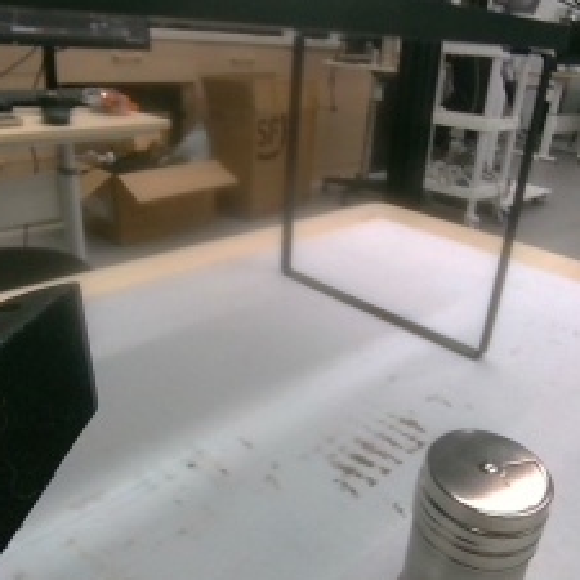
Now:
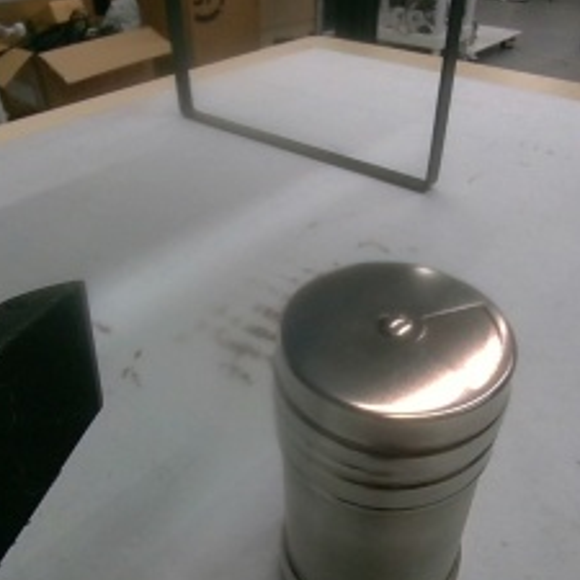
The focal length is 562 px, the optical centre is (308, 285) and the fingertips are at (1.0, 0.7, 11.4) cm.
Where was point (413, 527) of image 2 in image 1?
out of view
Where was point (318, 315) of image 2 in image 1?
[447, 457]
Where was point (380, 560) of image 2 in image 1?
out of view
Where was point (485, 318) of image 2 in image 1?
[536, 468]
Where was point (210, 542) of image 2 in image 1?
out of view
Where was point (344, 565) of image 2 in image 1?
out of view
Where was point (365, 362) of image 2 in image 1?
[471, 483]
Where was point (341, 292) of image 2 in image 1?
[459, 447]
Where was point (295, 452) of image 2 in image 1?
[426, 527]
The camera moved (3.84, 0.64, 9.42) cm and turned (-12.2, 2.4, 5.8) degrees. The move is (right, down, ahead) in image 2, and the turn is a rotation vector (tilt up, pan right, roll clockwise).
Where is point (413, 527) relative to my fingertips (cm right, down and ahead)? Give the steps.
Match in image 1: out of view, so can't triangulate
Depth by eye ≈ 9.6 cm
Right of the camera = (x − centre x) × depth / focal length = (413 − 308) × 9.6 / 562 = 1.8 cm
Down from the camera = (y − centre y) × depth / focal length = (527 − 285) × 9.6 / 562 = 4.1 cm
Offset = (right, down, depth) − fingertips = (1.8, 4.1, 9.6) − (1.0, 0.7, 11.4) = (0.8, 3.4, -1.8) cm
Between the fingers? no
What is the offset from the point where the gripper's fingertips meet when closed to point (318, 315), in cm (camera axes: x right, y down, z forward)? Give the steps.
Match in image 1: (447, 457)
Lens distortion: small
Without the rotation = (447, 457) rotated by (12.2, -2.4, -5.8) degrees = (427, 319)
Shift in x = 427 − 318 = 109 px
Pixels from centre = 427 − 308 = 119 px
Depth = (focal length × move right − pixels from centre × move ahead) / shift = (562 × 3.84 − 119 × 9.42) / 109 = (2158.08 − 1120.98) / 109 = 1037.1 / 109 = 9.5 cm
Right of the camera = (x − centre x) × depth / focal length = (318 − 308) × 9.5 / 562 = 0.2 cm
Down from the camera = (y − centre y) × depth / focal length = (315 − 285) × 9.5 / 562 = 0.5 cm
Offset = (right, down, depth) − fingertips = (0.2, 0.5, 9.5) − (1.0, 0.7, 11.4) = (-0.8, -0.2, -1.9) cm
Between the fingers? yes
